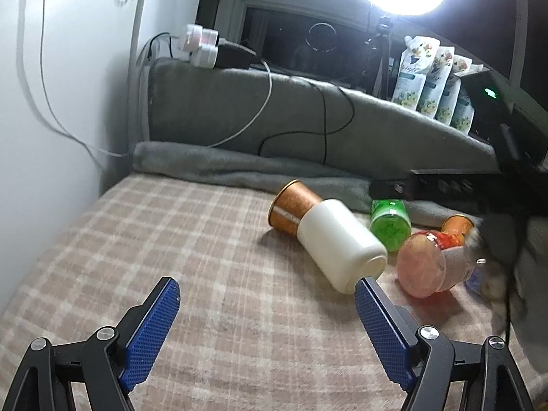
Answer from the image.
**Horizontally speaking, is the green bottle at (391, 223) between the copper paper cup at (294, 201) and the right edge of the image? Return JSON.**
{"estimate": "yes"}

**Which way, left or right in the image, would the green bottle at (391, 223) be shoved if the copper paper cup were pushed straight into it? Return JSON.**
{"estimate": "right"}

